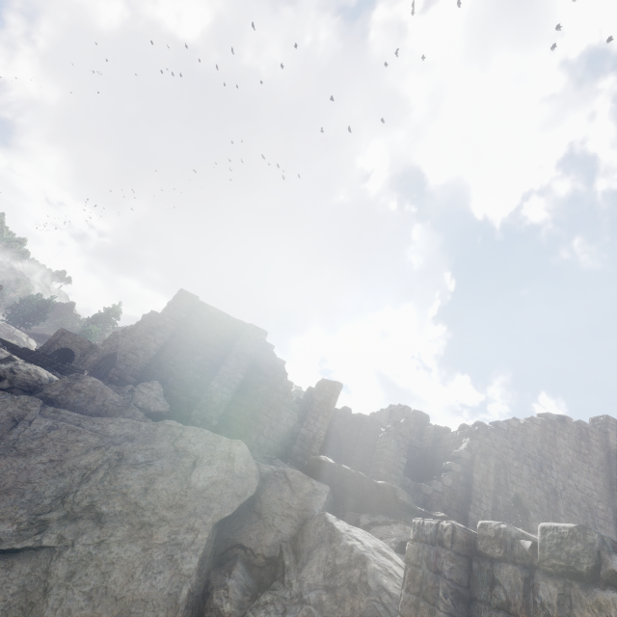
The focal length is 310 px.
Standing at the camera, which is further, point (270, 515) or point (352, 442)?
point (352, 442)

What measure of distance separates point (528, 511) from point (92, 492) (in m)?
21.6

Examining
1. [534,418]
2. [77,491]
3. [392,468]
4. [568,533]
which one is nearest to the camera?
[568,533]

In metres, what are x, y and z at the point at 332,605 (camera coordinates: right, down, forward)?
(0.53, 6.69, 6.94)

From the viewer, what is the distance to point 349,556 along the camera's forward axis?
764 cm

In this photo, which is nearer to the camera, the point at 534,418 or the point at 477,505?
the point at 477,505

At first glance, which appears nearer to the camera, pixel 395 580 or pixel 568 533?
pixel 568 533

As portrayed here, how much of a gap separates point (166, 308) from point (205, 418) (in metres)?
6.85

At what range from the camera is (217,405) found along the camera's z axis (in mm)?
15969

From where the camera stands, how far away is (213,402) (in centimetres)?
1598

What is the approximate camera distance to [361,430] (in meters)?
22.1

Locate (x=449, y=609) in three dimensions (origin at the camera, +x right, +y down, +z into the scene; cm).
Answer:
(182, 388, 397)

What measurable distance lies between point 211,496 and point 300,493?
311cm

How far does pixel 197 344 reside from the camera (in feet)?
57.7

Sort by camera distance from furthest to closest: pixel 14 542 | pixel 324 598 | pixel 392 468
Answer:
pixel 392 468 > pixel 14 542 > pixel 324 598

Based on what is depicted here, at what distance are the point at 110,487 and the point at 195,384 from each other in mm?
7343

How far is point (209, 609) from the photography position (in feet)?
24.5

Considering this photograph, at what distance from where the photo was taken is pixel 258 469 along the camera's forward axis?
1154cm

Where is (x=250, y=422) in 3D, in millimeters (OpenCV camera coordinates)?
(-3072, 6018, 16250)

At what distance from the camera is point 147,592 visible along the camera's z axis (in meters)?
7.41

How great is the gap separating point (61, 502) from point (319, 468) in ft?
27.9

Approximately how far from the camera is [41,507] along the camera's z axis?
8.63 meters

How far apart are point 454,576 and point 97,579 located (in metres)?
8.37
